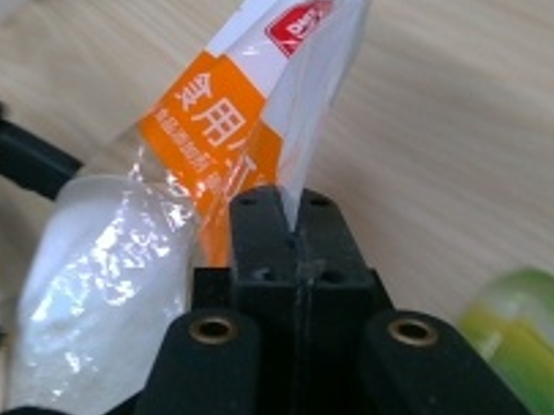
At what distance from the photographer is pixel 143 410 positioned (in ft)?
0.187

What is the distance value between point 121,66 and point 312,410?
25.5cm

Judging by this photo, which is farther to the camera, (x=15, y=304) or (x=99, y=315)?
(x=15, y=304)

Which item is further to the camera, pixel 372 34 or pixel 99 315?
pixel 372 34

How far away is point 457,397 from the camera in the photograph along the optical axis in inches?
2.40

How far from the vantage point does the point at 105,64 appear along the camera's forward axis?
0.302m

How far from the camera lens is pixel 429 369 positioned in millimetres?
66

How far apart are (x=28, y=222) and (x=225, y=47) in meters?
0.141

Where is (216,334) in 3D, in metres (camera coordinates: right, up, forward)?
(-0.007, -0.015, 0.072)

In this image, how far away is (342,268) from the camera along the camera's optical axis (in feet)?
0.269

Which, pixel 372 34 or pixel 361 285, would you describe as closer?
pixel 361 285

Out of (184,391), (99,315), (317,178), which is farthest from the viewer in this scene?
(317,178)

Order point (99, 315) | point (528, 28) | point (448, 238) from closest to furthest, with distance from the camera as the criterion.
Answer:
1. point (99, 315)
2. point (448, 238)
3. point (528, 28)

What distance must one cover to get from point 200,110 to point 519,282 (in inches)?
4.57

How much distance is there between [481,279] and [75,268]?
0.134 meters

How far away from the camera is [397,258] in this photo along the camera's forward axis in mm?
219

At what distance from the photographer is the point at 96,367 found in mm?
161

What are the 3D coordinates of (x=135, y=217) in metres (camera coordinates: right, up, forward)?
(-0.041, -0.003, 0.168)

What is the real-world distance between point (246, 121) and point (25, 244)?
14.0 centimetres

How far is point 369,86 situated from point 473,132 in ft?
0.160

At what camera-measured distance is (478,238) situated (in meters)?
0.218

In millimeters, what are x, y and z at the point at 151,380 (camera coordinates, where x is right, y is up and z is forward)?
(-13, -18, 61)

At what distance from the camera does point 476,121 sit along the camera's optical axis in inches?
9.61
